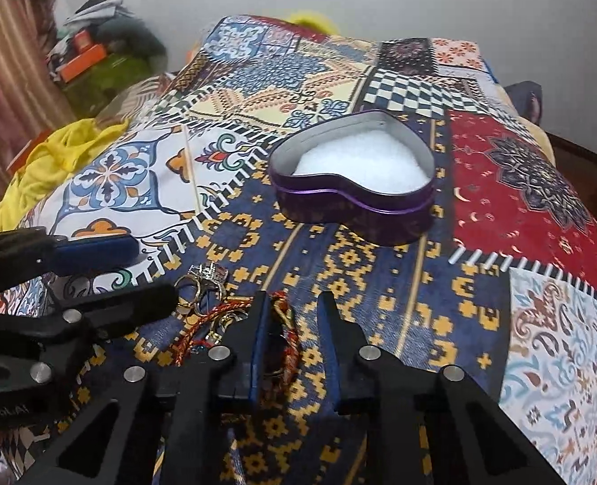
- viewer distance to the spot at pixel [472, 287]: 11.6 cm
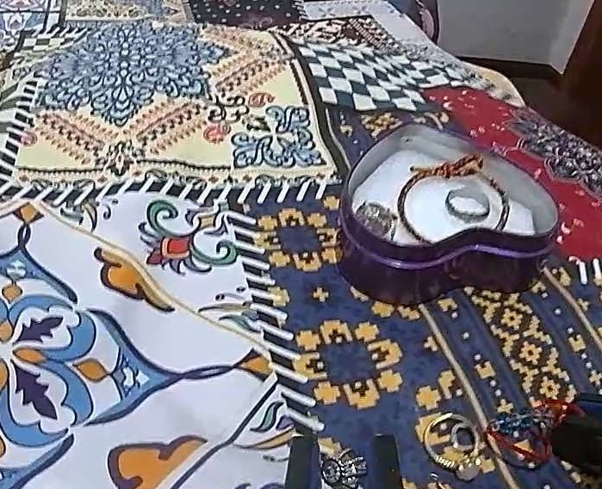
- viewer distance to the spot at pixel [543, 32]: 191.5 cm
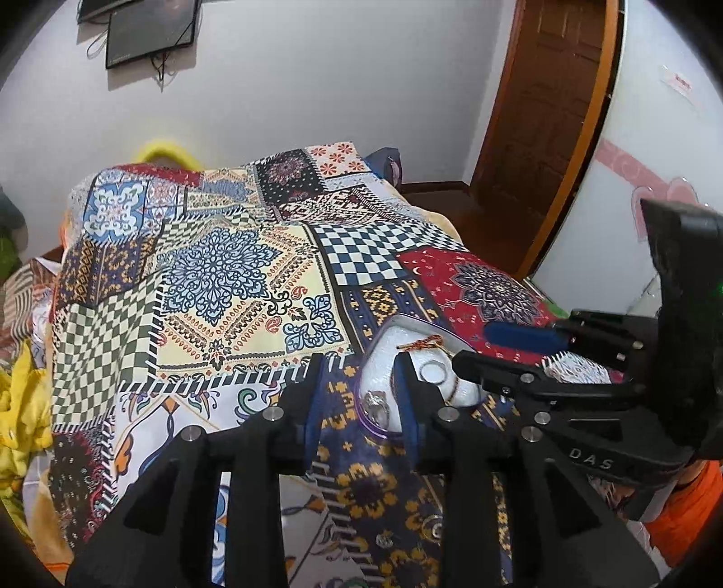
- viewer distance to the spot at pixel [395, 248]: 35.8 cm
